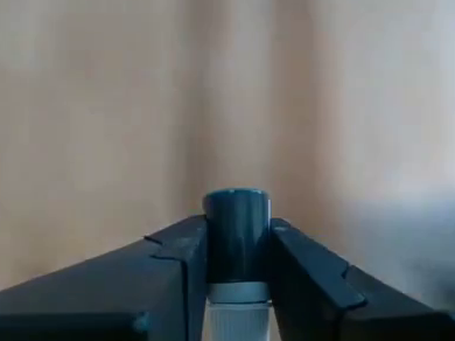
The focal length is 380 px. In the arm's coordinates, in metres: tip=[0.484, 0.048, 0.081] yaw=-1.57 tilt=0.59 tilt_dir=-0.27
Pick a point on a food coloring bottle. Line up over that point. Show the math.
Food coloring bottle: pixel (235, 220)
Where the gripper would land: (240, 231)
Offset right in the picture ≈ -0.005 m
Offset up in the picture ≈ 0.003 m
Picture right, in the arm's axes = (cos(yaw), sin(yaw)) = (cos(-1.57), sin(-1.57)) = (0.001, -1.000)
Picture up, in the arm's axes = (-sin(yaw), cos(yaw)) = (1.000, 0.001)
Move = offset right × picture right + offset up × picture up = -0.005 × (0.001, -1.000) + 0.003 × (1.000, 0.001) = (0.003, 0.005) m
Goal = tip + move = (0.484, 0.048) + (0.003, 0.005) = (0.487, 0.053) m
Distance to move = √(0.003² + 0.005²) = 0.006 m
Lined up before the move (within 0.02 m)? 0.006 < 0.02, so yes
